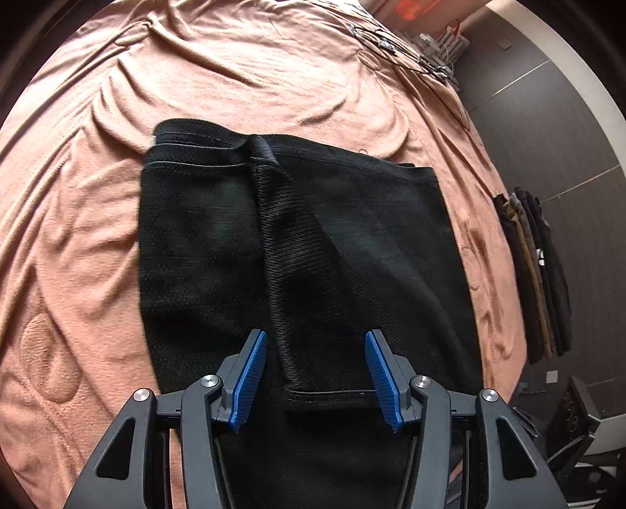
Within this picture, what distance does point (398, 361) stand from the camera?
0.295ft

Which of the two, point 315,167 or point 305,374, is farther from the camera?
point 315,167

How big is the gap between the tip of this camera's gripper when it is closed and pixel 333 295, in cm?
2.4

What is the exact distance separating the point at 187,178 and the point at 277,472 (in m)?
0.177

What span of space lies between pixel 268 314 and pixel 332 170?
0.113 metres

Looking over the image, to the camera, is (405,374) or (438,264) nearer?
(405,374)

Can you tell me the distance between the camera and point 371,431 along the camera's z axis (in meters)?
0.130

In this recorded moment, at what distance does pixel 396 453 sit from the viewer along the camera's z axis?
5.21 inches

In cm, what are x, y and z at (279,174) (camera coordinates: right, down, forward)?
(-2.0, -5.6, 13.1)

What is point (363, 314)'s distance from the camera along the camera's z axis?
0.467ft

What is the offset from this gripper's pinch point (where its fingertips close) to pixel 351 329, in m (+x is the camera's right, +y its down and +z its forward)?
(0.022, -0.001, 0.004)

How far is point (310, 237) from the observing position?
0.129m

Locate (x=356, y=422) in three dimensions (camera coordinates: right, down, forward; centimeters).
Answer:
(2.6, 9.3, 12.7)

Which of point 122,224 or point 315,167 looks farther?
point 315,167

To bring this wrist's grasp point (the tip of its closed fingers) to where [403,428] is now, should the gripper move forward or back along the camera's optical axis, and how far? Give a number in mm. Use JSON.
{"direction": "back", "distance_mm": 68}

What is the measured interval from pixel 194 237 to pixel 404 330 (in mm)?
146

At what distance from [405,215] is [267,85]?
0.609 feet

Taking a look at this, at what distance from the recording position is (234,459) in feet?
0.307

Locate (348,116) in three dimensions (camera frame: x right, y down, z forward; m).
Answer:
(0.038, -0.169, 0.222)

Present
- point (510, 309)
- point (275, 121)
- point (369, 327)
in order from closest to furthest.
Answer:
point (369, 327) < point (275, 121) < point (510, 309)

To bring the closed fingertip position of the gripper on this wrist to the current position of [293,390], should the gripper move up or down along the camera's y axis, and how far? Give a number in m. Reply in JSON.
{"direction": "down", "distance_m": 0.027}

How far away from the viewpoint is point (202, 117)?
5.67 inches

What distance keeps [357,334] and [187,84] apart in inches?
9.81

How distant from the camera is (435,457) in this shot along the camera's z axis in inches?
1.67

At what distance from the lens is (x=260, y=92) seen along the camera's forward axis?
178 mm

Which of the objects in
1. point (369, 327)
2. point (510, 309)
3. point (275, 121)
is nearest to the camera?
point (369, 327)

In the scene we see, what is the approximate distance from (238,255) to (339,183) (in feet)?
0.304
